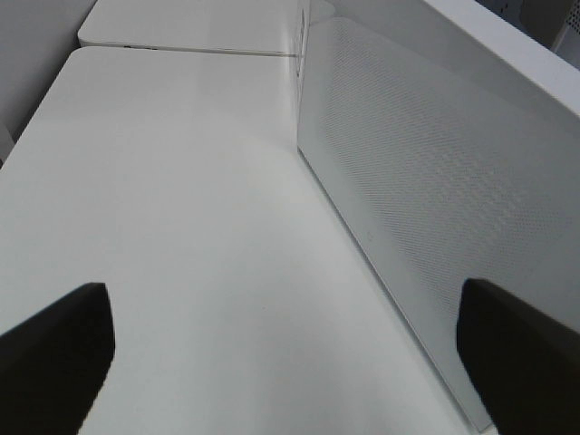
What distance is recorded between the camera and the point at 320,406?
334 millimetres

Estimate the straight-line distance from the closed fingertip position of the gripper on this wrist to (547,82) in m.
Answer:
0.17

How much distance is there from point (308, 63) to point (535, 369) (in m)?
0.39

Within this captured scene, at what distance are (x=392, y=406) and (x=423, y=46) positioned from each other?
0.26m

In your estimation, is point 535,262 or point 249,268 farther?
point 249,268

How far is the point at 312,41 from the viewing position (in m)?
0.42

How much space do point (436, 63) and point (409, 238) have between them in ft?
0.45

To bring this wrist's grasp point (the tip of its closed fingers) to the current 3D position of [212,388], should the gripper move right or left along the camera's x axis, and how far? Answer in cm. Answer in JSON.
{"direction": "left", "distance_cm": 5.7}

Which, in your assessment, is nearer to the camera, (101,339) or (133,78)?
(101,339)

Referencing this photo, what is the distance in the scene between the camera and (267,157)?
1.697ft

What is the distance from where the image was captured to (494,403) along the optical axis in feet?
0.34

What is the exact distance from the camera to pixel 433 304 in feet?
1.12

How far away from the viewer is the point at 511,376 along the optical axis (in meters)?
0.10

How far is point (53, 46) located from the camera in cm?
63.1

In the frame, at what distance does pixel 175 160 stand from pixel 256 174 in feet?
0.31

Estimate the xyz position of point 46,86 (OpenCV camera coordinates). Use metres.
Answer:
(-0.332, -0.153, 0.620)

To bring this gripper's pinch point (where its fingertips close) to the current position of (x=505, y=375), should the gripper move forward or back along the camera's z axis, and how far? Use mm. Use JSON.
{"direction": "back", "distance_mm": 20}

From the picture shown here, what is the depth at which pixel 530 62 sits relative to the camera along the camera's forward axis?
22.5 centimetres

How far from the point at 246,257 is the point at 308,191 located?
10.7 cm

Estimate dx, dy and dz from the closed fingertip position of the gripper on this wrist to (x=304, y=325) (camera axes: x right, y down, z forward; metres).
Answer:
(0.014, 0.076, 0.256)

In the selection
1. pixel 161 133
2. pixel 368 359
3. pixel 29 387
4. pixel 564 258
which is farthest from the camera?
pixel 161 133

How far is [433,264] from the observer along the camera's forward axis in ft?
1.08

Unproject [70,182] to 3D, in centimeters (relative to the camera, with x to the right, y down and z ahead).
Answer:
(-23.1, -1.6, 47.7)

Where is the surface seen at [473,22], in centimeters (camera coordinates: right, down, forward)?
(10.4, -9.9, 25.3)

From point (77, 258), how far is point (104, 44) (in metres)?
0.39

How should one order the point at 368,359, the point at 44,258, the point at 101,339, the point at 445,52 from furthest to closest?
the point at 44,258 > the point at 368,359 > the point at 445,52 > the point at 101,339

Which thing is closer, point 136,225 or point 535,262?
point 535,262
